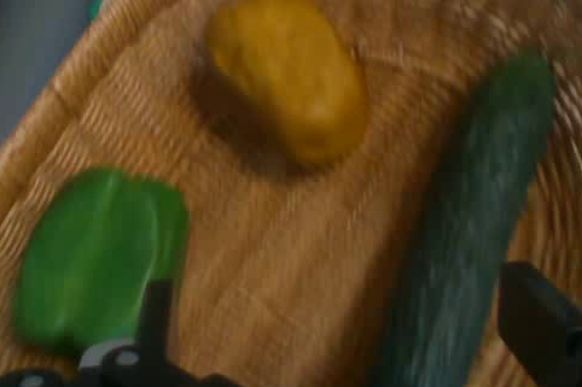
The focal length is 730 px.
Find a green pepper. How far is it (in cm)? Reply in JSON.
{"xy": [97, 258], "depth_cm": 30.2}
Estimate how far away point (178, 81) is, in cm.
35.8
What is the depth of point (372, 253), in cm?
33.0
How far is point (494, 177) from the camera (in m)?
0.296
